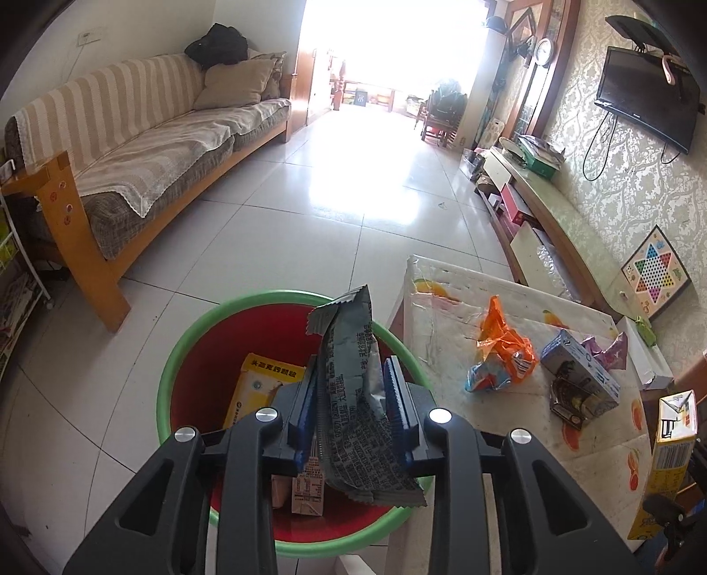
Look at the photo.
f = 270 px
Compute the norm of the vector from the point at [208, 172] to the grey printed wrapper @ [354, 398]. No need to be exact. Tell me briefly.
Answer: Looks like 119 cm.
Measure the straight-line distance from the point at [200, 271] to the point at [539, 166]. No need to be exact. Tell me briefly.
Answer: Roughly 198 cm in a straight line.
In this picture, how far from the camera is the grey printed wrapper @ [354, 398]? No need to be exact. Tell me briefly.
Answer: Roughly 10 cm.
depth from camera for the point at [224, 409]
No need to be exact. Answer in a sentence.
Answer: It's roughly 27 cm from the lens.
